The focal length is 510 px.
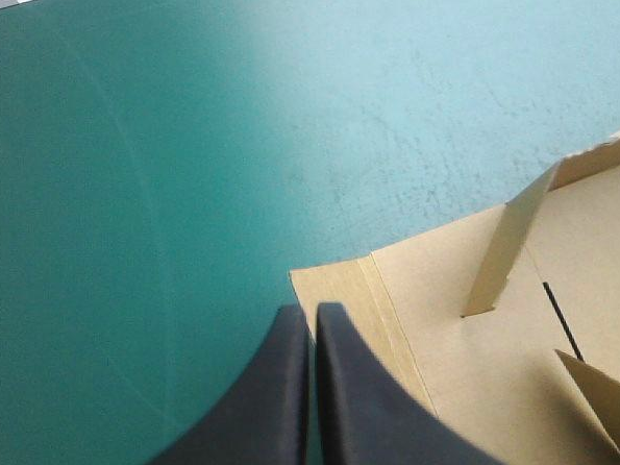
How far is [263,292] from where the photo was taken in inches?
15.86

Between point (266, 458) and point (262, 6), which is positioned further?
point (262, 6)

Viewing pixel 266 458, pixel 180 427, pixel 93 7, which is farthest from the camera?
pixel 93 7

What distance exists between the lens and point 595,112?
1.384 feet

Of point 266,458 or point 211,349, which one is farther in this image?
point 211,349

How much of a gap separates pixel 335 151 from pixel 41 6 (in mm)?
357

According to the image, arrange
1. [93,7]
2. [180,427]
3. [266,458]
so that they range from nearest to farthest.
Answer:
[266,458] → [180,427] → [93,7]

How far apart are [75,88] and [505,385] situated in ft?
1.458

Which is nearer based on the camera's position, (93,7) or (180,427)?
(180,427)

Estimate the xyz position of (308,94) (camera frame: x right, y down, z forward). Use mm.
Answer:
(-1, -125, 458)

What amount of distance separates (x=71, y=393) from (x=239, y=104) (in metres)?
0.270

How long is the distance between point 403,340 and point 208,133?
9.70 inches

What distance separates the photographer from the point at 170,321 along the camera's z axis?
0.402 metres

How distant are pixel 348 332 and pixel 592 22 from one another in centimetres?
47.4

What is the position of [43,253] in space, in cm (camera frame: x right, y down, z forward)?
(-22.0, 1.7, 42.9)

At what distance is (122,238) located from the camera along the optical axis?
42.8cm

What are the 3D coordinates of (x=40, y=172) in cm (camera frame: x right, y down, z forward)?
(-23.9, -5.3, 45.6)

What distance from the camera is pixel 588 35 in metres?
0.450

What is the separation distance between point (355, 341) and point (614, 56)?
45.6 centimetres

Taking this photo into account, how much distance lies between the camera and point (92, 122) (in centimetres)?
47.0

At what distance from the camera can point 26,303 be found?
41.6 centimetres

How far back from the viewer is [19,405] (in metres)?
0.390

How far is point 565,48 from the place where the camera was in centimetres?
44.8
